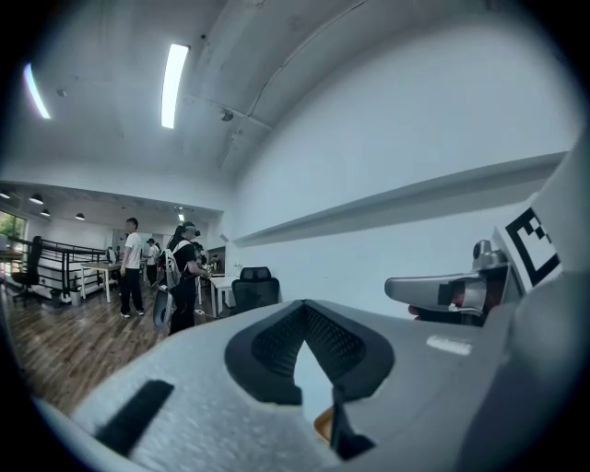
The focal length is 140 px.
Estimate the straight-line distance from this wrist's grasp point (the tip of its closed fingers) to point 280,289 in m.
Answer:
1.584

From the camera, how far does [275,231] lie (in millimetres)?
1762

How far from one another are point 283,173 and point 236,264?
203.8cm

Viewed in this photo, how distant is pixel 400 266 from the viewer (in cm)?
70.8

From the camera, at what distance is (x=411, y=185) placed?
1.899 ft

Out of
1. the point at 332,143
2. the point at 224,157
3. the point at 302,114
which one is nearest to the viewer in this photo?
the point at 332,143

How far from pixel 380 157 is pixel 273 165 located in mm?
1348

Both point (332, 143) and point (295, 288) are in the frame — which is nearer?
point (332, 143)

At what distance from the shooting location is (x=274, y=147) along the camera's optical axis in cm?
174.6

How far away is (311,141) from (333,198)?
693mm

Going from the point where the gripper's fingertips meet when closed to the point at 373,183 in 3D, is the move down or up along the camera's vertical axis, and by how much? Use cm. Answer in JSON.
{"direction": "up", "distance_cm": 35.2}

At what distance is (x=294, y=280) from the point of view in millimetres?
1401

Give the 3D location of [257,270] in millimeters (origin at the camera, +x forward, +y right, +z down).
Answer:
(1619, -471, 434)

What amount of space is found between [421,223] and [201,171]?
3697 mm

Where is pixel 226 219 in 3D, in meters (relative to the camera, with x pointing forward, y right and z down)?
(2.902, -1.569, -0.333)

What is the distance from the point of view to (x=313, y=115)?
1.188 meters

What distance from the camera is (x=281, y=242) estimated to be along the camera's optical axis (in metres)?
1.634

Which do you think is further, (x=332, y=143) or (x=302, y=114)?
(x=302, y=114)

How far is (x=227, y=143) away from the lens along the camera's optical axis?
7.334ft

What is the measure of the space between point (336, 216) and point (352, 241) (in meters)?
0.257

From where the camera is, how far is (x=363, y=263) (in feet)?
2.927

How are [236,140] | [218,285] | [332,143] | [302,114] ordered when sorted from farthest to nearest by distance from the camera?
[236,140] > [218,285] > [302,114] > [332,143]

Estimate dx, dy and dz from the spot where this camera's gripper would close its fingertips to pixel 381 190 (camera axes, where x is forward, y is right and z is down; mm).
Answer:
(583, 466, -303)

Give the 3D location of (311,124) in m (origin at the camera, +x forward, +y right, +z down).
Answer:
(1.209, 0.148, -1.131)

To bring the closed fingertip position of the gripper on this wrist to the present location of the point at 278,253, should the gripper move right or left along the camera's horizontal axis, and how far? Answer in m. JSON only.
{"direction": "left", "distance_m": 0.223}

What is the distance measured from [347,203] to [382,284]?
57.1cm

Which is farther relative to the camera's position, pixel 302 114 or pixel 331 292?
pixel 302 114
